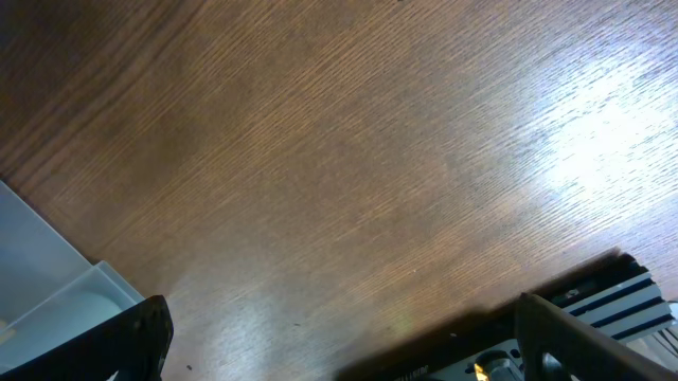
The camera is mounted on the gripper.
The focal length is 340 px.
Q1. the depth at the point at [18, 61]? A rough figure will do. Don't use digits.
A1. two hundred thirty-six millimetres

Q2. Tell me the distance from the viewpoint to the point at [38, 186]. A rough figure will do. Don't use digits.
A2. two hundred seventy-four millimetres

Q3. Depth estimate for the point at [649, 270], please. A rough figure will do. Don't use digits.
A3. two hundred sixty millimetres

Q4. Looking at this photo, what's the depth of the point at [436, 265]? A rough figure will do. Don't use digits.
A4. two hundred seventy-three millimetres

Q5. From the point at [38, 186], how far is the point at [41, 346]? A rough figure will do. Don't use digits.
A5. one hundred ninety millimetres

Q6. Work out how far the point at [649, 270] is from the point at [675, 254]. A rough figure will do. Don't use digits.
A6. nineteen millimetres

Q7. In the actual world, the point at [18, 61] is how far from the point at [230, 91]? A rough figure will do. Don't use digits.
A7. one hundred fifty millimetres

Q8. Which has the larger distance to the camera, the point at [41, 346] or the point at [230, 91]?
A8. the point at [41, 346]

